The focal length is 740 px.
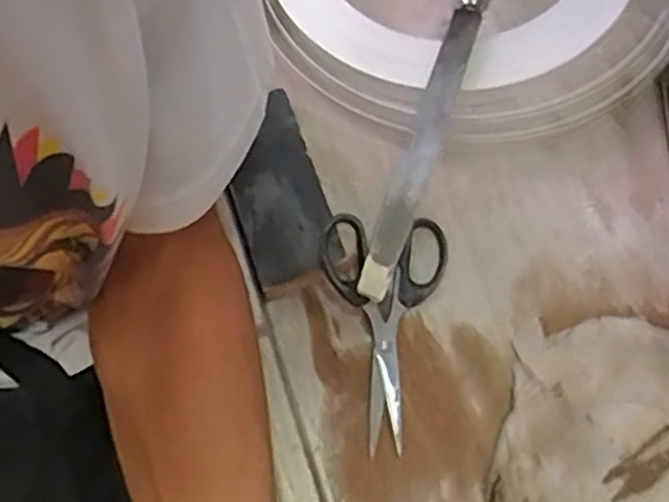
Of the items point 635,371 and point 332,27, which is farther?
point 332,27

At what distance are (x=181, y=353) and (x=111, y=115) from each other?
4.95 inches

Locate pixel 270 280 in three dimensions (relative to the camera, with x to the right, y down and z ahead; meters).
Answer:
(-0.036, 0.016, 0.436)

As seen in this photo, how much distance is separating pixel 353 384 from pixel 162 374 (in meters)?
0.13

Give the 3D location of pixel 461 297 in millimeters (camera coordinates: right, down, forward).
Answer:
(77, 27, 447)

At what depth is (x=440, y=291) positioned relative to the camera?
450 mm

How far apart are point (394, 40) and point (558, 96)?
11.5 centimetres

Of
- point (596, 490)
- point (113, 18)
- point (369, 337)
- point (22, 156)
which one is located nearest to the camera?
point (113, 18)

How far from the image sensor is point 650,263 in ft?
1.46

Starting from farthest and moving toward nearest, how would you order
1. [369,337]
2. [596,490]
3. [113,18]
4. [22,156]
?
[369,337]
[596,490]
[22,156]
[113,18]

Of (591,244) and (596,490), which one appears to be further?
(591,244)

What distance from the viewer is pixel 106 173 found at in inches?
10.49

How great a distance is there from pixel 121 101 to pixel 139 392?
144 mm

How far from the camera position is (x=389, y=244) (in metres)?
0.43

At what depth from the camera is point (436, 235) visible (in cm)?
45.2

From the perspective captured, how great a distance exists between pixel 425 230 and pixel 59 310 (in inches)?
9.52

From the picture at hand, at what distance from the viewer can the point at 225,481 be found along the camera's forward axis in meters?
0.32

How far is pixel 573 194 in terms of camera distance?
0.46 meters

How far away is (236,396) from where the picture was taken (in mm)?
337

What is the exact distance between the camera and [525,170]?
46.2 centimetres

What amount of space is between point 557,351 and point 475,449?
71mm

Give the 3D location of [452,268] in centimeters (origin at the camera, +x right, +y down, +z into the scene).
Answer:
(7.3, 1.0, 45.2)

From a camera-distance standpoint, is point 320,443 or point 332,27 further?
point 332,27
